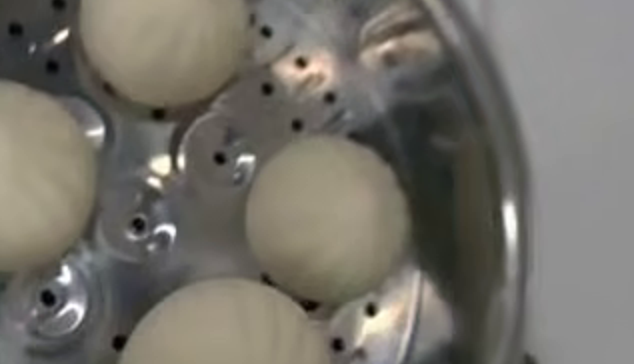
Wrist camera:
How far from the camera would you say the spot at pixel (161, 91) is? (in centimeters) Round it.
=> 28
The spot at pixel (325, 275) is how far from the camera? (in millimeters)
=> 261
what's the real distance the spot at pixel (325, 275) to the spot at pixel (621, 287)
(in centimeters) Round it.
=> 34
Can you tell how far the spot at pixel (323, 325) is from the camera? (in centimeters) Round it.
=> 28
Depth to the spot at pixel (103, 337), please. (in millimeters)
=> 258
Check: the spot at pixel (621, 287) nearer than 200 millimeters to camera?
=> No
